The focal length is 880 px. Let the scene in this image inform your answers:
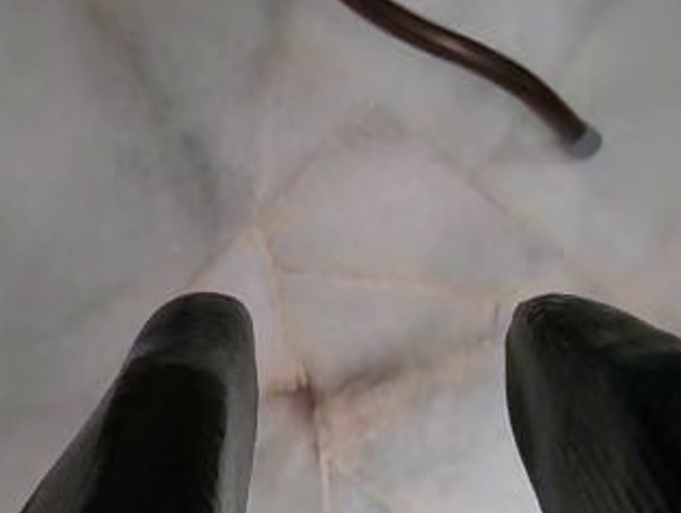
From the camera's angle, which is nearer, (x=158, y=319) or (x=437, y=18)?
(x=158, y=319)

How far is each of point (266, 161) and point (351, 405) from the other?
204 mm

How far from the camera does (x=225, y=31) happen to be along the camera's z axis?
71.6cm

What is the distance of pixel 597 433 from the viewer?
77 millimetres

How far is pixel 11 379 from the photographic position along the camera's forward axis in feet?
2.103

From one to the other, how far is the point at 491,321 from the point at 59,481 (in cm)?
63.7

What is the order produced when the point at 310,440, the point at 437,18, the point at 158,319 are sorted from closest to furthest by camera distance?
the point at 158,319, the point at 310,440, the point at 437,18

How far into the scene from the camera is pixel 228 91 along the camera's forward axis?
0.705 meters

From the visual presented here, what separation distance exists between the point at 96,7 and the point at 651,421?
0.715 m

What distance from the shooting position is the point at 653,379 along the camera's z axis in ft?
0.245

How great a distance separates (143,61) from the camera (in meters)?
0.705

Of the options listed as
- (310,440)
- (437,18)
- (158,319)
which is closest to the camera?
(158,319)

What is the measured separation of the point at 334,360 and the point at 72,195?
0.801 ft

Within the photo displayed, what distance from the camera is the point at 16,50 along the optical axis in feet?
2.284

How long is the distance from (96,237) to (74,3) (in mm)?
204

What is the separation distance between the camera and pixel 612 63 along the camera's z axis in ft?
2.474

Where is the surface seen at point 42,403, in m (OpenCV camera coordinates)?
(-0.227, 0.112, 0.640)

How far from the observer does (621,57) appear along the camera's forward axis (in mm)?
759

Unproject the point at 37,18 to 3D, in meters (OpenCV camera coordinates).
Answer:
(-0.253, -0.199, 0.705)

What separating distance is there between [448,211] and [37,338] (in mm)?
337

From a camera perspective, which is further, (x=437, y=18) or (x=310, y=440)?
(x=437, y=18)

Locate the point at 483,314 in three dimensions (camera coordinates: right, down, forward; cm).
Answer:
(10.9, 4.5, 68.7)
